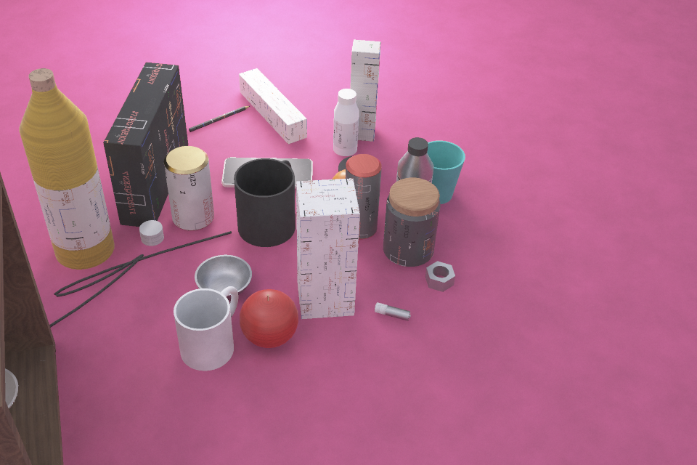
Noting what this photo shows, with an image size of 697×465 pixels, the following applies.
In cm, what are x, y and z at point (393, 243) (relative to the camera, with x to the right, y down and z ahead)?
(6.6, 1.7, 127.2)

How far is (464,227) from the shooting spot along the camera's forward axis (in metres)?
1.365

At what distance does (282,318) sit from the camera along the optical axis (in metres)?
1.133

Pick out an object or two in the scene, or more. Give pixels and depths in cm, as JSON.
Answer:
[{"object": "can", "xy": [189, 187], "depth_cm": 127.5}, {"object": "pencil", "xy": [218, 118], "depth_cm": 154.4}]

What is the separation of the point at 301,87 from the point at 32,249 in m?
0.597

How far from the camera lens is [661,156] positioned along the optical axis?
1515mm

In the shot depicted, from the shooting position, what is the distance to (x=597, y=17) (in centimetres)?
186.4

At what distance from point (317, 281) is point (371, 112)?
422mm

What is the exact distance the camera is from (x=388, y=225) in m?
1.261

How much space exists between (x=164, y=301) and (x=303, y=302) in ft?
0.674

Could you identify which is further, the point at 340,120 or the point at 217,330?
the point at 340,120

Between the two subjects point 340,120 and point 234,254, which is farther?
point 340,120

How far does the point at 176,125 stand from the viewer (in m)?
1.408

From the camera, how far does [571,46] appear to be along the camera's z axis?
69.90 inches

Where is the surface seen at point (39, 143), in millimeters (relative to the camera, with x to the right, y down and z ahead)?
(-401, -115, 1112)

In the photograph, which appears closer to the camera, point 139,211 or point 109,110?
point 139,211

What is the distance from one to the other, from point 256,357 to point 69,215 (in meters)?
0.330

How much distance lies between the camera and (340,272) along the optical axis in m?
1.159
